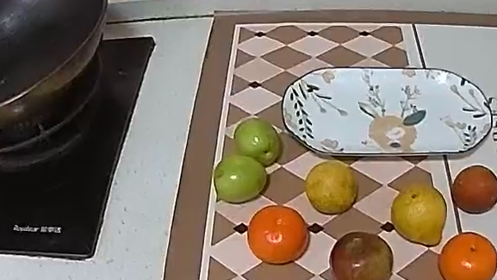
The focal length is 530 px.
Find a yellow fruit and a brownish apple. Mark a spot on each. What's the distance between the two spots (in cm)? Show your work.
Yellow fruit: pixel (331, 186), depth ≈ 57.5 cm
Brownish apple: pixel (361, 261), depth ≈ 50.6 cm
Difference in the image plane ≈ 7.4 cm
Depth difference = 57.5 - 50.6 = 6.9 cm
Total distance = √(difference in the image plane² + depth difference²) = √(7.4² + 6.9²) = 10.1 cm
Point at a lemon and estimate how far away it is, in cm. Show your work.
Pixel: (419, 214)
Edges: (418, 183), (418, 244)
Apparent size = 244 - 183 = 61 px
Physical size ≈ 6.6 cm
Distance = focal length × physical size / apparent size = 530 × 6.6 / 61 = 57.3 cm
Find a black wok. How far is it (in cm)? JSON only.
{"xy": [8, 48], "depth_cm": 69.6}
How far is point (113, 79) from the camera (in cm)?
75.7
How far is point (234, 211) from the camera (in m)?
0.607
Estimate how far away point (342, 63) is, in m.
0.775
